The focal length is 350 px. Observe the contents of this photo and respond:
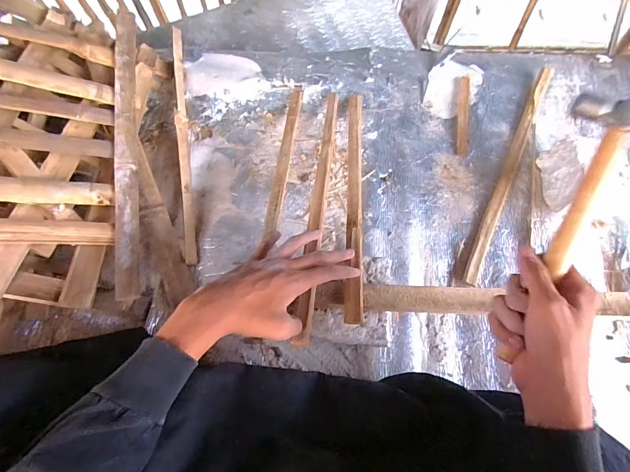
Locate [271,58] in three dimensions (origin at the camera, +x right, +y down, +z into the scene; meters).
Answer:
(-0.092, -0.376, 0.744)

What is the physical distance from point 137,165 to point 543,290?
0.573m

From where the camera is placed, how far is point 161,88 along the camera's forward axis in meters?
0.694

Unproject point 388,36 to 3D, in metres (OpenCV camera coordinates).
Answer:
(0.204, -0.552, 0.969)

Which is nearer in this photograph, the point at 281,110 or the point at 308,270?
the point at 308,270

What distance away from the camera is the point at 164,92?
2.265 feet

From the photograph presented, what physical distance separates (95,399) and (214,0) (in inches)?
61.07

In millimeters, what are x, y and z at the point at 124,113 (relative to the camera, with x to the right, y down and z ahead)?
(-307, -197, 564)

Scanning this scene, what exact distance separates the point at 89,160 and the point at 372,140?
0.490 metres

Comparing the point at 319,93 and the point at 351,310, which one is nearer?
the point at 351,310

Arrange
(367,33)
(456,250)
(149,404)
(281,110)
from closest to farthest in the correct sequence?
(149,404) → (456,250) → (281,110) → (367,33)

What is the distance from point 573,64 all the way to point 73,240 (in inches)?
38.62

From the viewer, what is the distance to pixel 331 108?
2.203 ft

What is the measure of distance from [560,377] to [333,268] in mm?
249

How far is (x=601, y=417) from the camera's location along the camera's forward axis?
485 millimetres

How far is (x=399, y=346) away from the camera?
0.516 meters

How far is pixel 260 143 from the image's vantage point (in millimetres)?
663

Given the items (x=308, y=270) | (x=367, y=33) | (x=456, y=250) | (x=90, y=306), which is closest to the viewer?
(x=308, y=270)

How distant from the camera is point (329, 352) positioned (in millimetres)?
519

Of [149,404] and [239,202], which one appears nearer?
[149,404]

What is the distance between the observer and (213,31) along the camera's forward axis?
0.880 meters

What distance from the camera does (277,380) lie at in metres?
0.466

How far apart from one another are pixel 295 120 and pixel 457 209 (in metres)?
0.333
